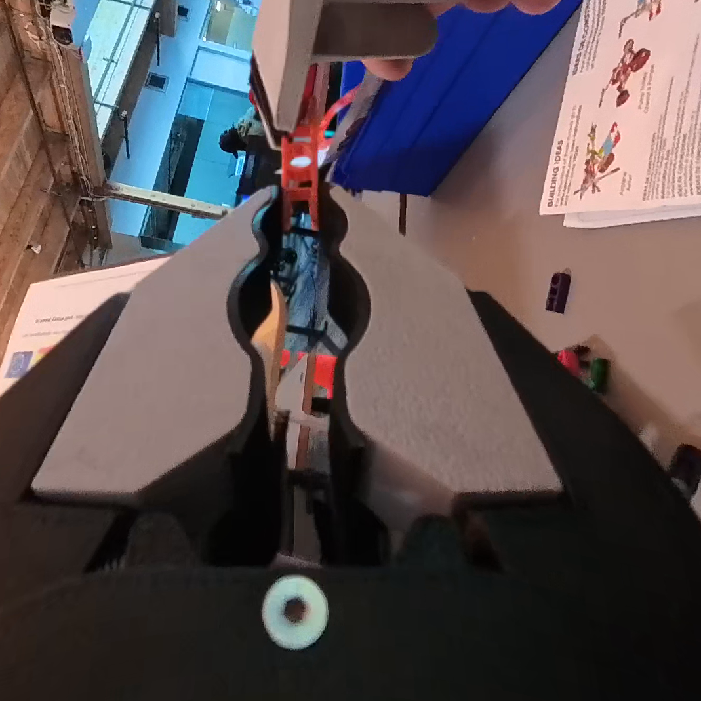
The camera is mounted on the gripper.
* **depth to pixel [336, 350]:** 4.157 m
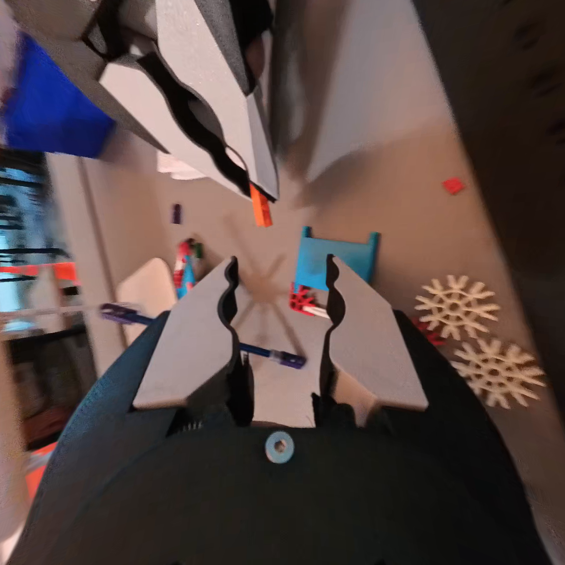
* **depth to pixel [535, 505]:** 0.131 m
